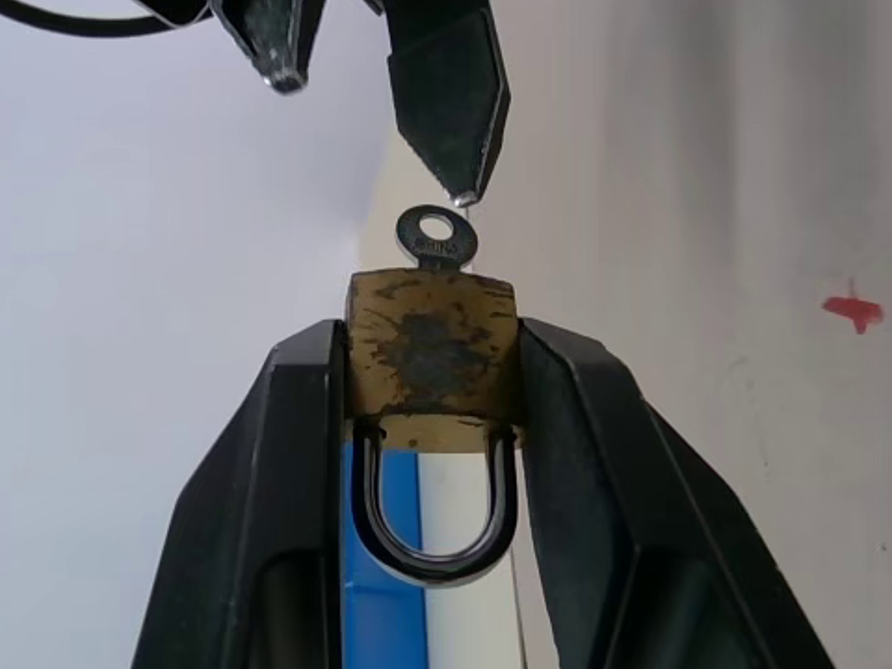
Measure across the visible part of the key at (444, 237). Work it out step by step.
Actual size ≈ 1.2 cm
Edge pixels: (398, 237), (476, 237)
Size in pixels = 476 - 398 = 78 px
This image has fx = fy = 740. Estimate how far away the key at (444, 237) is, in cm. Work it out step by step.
Depth = focal length × actual size / size in pixels = 740 × 1.2 / 78 = 11.4 cm
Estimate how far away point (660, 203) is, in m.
0.216
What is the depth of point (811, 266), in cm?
15.4
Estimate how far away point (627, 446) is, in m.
0.070
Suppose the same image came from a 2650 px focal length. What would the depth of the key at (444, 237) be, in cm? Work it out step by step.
Depth = focal length × actual size / size in pixels = 2650 × 1.2 / 78 = 40.8 cm
